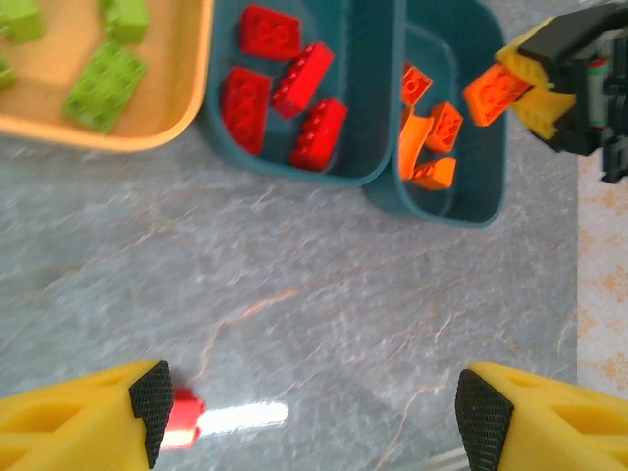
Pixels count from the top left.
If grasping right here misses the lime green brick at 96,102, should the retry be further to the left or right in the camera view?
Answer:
left
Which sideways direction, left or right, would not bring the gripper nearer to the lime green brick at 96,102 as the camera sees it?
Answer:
right
